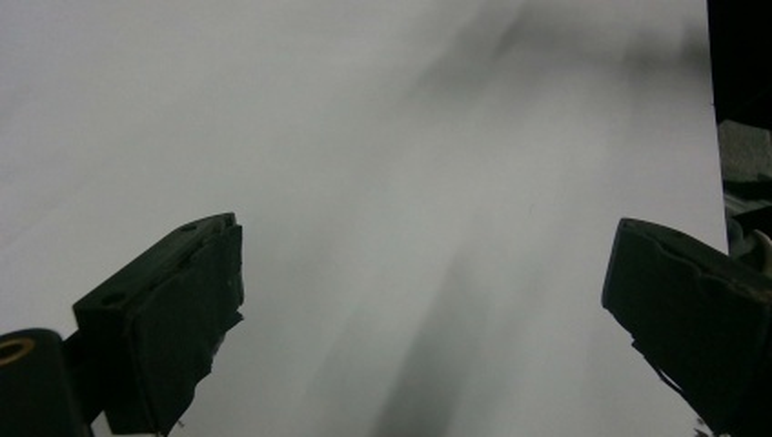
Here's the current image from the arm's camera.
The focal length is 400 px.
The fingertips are 49 millimeters off the table.
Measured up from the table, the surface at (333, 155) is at 0 millimeters.
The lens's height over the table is 145 millimeters.
